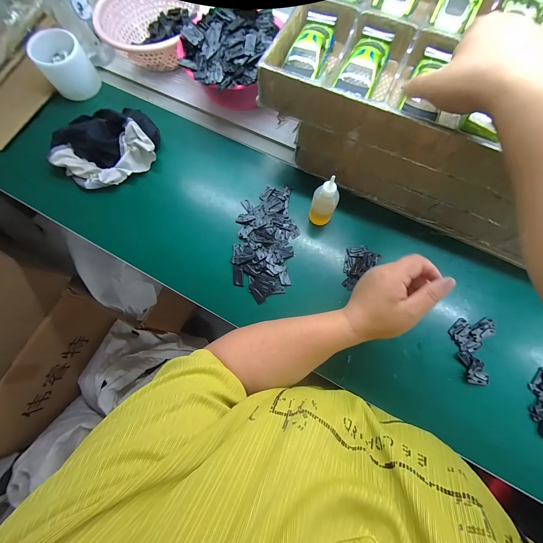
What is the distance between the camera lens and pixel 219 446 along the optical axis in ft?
0.623

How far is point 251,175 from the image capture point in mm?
450

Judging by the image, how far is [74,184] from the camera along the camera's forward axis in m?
0.436

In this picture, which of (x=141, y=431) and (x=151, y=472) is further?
(x=141, y=431)

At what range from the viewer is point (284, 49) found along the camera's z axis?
1.095 feet

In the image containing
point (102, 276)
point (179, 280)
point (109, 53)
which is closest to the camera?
point (179, 280)

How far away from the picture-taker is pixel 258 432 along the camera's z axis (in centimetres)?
21.1

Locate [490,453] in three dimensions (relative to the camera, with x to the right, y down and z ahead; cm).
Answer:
(27.6, 22.9, 30.4)

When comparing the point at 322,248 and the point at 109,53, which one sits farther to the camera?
the point at 109,53

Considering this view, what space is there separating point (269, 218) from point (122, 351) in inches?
31.40

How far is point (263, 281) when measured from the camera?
1.276 feet

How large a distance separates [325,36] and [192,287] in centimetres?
41.3

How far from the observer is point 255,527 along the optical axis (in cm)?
14.8

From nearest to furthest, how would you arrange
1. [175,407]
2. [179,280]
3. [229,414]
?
[175,407], [229,414], [179,280]

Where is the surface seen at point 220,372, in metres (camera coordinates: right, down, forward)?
(-0.058, 0.116, 0.276)

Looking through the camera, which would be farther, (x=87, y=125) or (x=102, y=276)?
(x=102, y=276)

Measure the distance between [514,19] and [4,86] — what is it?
2.801 feet

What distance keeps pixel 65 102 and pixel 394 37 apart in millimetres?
596

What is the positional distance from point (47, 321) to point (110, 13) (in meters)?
0.777

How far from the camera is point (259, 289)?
1.270 feet

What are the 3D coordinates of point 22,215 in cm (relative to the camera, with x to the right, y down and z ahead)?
(-76.4, -17.1, 74.2)

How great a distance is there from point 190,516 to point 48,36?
72.9cm

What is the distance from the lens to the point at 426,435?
0.235 meters
